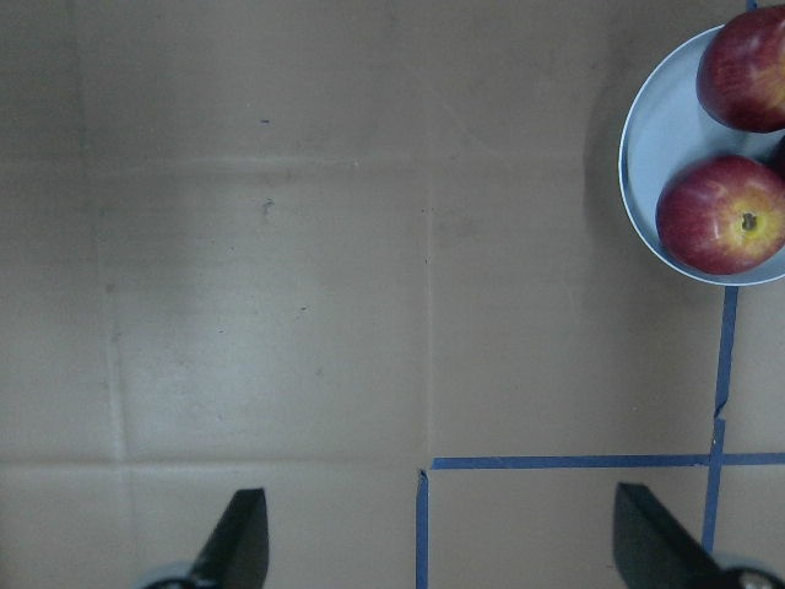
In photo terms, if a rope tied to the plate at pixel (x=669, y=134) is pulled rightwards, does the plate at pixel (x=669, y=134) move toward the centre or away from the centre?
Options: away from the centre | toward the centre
away from the centre
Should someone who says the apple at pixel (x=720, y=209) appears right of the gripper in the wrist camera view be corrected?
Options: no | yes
no
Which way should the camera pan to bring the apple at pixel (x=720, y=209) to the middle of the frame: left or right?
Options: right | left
right
